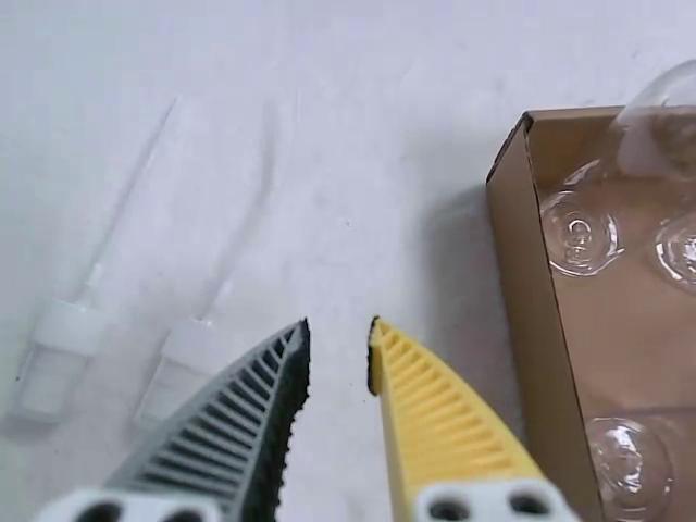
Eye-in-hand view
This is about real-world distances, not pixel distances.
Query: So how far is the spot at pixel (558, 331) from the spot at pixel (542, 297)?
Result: 1.6cm
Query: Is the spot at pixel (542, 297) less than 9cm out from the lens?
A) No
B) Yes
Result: A)
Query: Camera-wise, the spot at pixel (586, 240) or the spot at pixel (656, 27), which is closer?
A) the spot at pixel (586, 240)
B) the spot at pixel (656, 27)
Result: A)
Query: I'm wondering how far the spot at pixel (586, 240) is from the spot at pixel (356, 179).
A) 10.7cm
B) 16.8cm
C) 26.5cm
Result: A)
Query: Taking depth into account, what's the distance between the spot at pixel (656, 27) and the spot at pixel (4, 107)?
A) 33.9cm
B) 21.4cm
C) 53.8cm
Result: A)
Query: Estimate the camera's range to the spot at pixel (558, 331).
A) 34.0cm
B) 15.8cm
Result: B)
